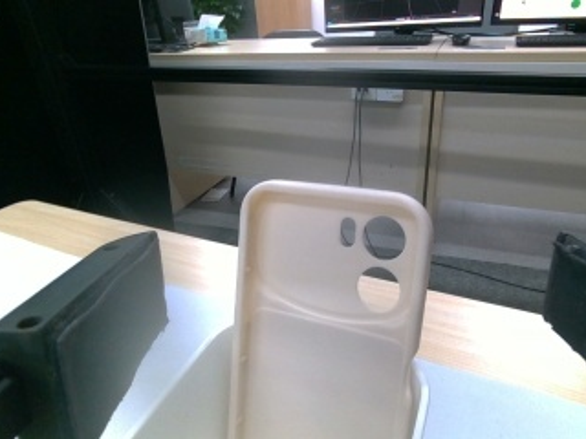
Input: Work out how far pixel (321, 101) is from the camera's viewpoint.
Output: 136.9 centimetres
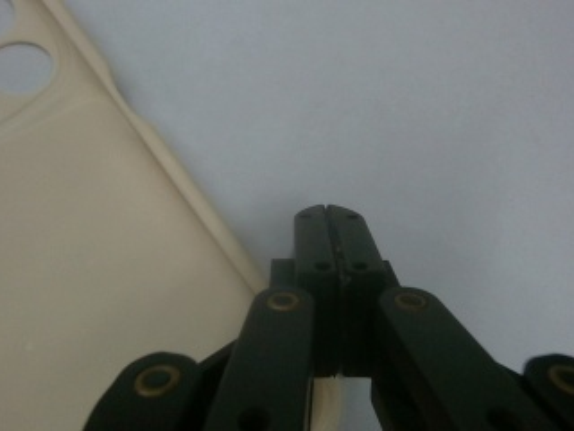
Input: Work out how far pixel (339, 325) is from the camera's viewpoint.
Output: 7.5 centimetres
